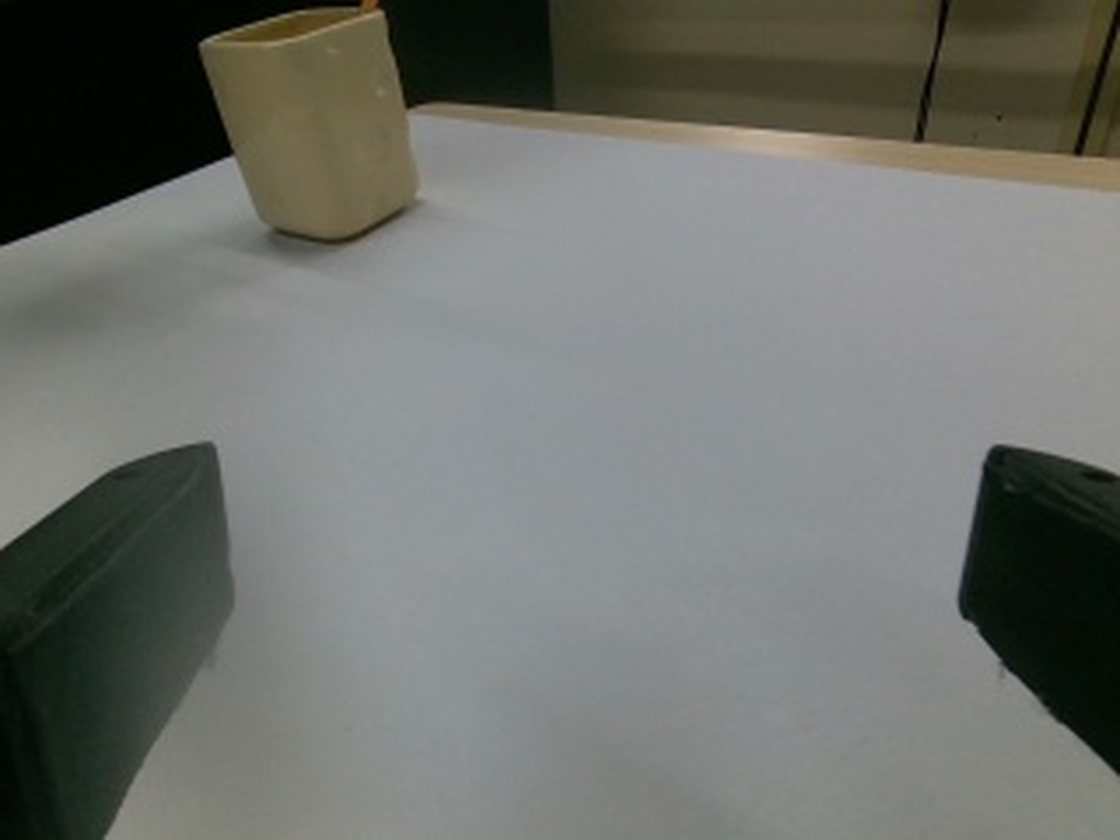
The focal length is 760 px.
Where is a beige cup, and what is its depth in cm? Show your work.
Position in the image: (313, 117)
Edges: (231, 150), (403, 101)
Span in pixels = sqrt((403 - 231)^2 + (150 - 101)^2) = 179 px
True span ≈ 10.1 cm
Depth = focal length * true span / span in pixels = 760 * 10.1 / 179 = 42.9 cm
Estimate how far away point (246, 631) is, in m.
0.217
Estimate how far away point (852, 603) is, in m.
0.194
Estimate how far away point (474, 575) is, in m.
0.221
